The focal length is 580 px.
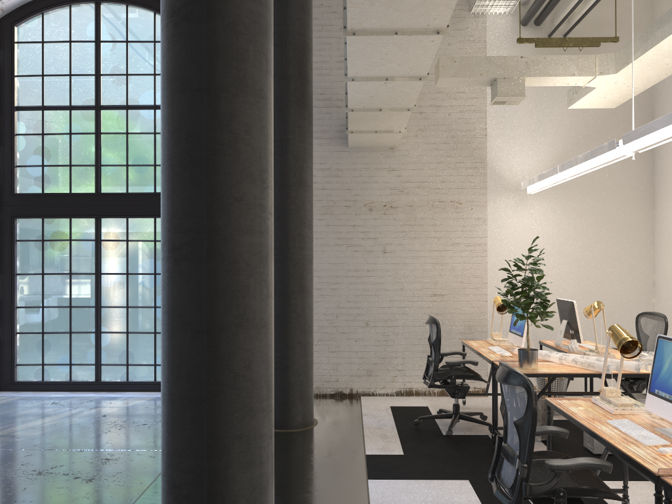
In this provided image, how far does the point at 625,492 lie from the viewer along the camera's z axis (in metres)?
3.74

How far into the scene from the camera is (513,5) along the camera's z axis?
682 centimetres

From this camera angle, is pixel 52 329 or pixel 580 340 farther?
pixel 52 329

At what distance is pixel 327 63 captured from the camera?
7045mm

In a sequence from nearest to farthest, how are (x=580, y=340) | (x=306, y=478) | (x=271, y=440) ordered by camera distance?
(x=271, y=440)
(x=306, y=478)
(x=580, y=340)

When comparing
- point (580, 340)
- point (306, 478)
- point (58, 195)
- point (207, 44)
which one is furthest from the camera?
point (58, 195)

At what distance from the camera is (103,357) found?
24.3 ft

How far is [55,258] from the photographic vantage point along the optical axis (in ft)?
24.4

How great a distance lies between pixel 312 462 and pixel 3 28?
21.9 feet

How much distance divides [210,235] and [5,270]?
6.08 m

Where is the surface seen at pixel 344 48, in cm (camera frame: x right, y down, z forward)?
(7, -161, 440)

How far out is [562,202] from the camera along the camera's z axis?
275 inches

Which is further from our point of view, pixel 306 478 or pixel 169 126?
pixel 306 478

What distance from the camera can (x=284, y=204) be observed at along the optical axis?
5.62m

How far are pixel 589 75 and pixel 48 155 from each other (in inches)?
250

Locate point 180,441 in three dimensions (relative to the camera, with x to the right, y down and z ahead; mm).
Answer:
(-680, 793, 2548)

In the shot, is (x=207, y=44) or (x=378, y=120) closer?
(x=207, y=44)

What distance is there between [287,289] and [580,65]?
10.5 feet

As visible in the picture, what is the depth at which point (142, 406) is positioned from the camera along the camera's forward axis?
6.56 m

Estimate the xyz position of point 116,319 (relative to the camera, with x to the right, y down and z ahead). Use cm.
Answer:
(-280, 74, 741)

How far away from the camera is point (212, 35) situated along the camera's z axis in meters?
2.53

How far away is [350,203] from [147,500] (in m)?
4.12

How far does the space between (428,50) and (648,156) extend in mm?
4411
